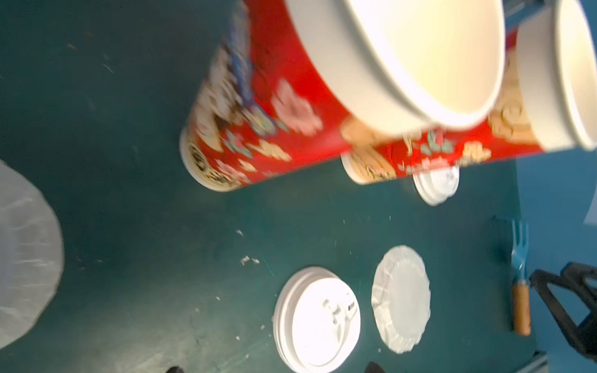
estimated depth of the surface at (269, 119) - 10.2 centimeters.
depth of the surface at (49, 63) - 15.7 centimeters.
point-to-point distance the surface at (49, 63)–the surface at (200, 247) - 14.1 centimeters.
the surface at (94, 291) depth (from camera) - 15.0 centimeters.
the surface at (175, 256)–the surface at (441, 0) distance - 18.8 centimeters.
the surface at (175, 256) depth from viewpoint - 18.2 centimeters.
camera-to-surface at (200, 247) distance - 19.3 centimeters.
